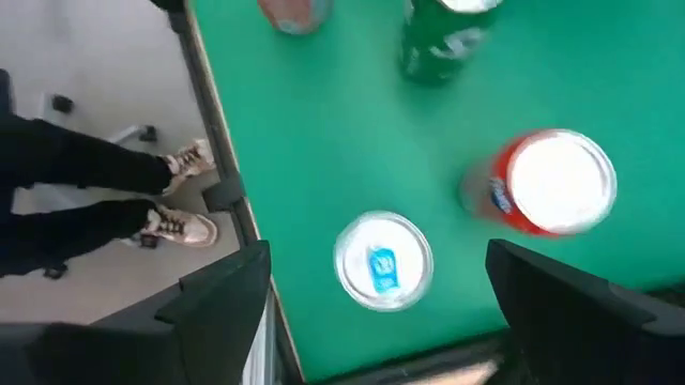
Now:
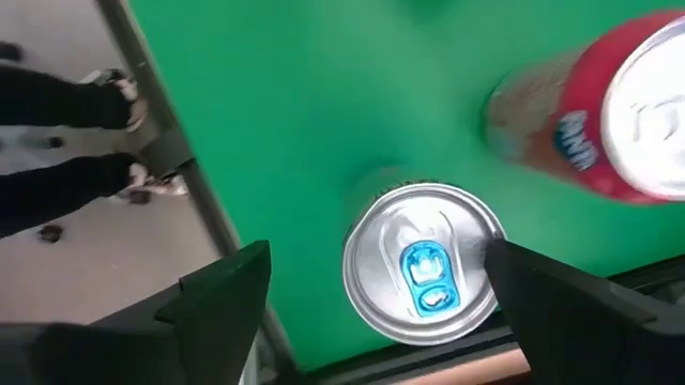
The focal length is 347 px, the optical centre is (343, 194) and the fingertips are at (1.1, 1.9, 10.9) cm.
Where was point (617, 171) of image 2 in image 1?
[524, 215]
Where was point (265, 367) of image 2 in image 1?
[278, 380]
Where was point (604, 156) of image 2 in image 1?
[515, 205]
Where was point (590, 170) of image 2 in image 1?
[511, 214]
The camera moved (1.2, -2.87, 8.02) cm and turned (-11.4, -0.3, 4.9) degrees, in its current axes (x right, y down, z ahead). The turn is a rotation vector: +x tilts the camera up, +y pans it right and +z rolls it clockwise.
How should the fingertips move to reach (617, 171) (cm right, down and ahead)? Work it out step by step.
Same point in image 1: (524, 215)
Lens distortion: small
Without the rotation = (524, 215) rotated by (11.4, 0.3, -4.9) degrees = (527, 130)
Parallax in x = 527 - 617 = -90 px
Pixels from centre = 527 - 343 = 184 px
Depth = (focal length × move right - pixels from centre × move ahead) / parallax = (347 × 1.2 - 184 × 8.02) / (-90) = (416.4 - 1475.68) / (-90) = -1059.28 / (-90) = 11.8 cm
Right of the camera = (x - centre x) × depth / focal length = (617 - 343) × 11.8 / 347 = 9.3 cm
Down from the camera = (y - centre y) × depth / focal length = (171 - 194) × 11.8 / 347 = -0.8 cm
From the fingertips = (right, down, depth) - fingertips = (9.3, -0.8, 11.8) - (1.1, 1.9, 10.9) = (8.2, -2.7, 0.9) cm
Between the fingers? no
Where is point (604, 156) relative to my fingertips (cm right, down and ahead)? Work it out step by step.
Same point in image 1: (515, 205)
Lens distortion: small
Without the rotation = (515, 205) rotated by (11.4, 0.3, -4.9) degrees = (518, 120)
Parallax in x = 518 - 604 = -86 px
Pixels from centre = 518 - 343 = 175 px
Depth = (focal length × move right - pixels from centre × move ahead) / parallax = (347 × 1.2 - 175 × 8.02) / (-86) = (416.4 - 1403.5) / (-86) = -987.1 / (-86) = 11.5 cm
Right of the camera = (x - centre x) × depth / focal length = (604 - 343) × 11.5 / 347 = 8.6 cm
Down from the camera = (y - centre y) × depth / focal length = (156 - 194) × 11.5 / 347 = -1.3 cm
From the fingertips = (right, down, depth) - fingertips = (8.6, -1.3, 11.5) - (1.1, 1.9, 10.9) = (7.5, -3.2, 0.6) cm
Between the fingers? no
